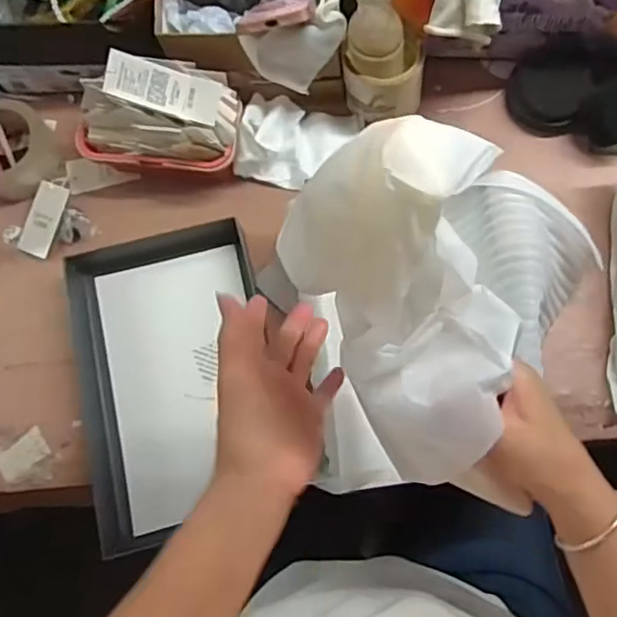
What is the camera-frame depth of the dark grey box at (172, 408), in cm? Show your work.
Edge pixels: (123, 242), (159, 546)
Physical size across the view ≈ 31.2 cm
Size in pixels = √((159 − 123)² + (546 − 242)²) = 306 px
Focal length ≈ 600 px
Distance = focal length × physical size / size in pixels = 600 × 31.2 / 306 = 61.2 cm
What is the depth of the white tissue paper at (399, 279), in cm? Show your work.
Edge pixels: (387, 120), (425, 484)
Physical size across the view ≈ 21.5 cm
Size in pixels = √((425 − 387)² + (484 − 120)²) = 366 px
Distance = focal length × physical size / size in pixels = 600 × 21.5 / 366 = 35.2 cm
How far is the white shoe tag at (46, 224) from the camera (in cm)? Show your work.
Edge pixels: (58, 184), (30, 255)
Physical size across the view ≈ 8.4 cm
Size in pixels = √((58 − 30)² + (255 − 184)²) = 76 px
Distance = focal length × physical size / size in pixels = 600 × 8.4 / 76 = 66.3 cm
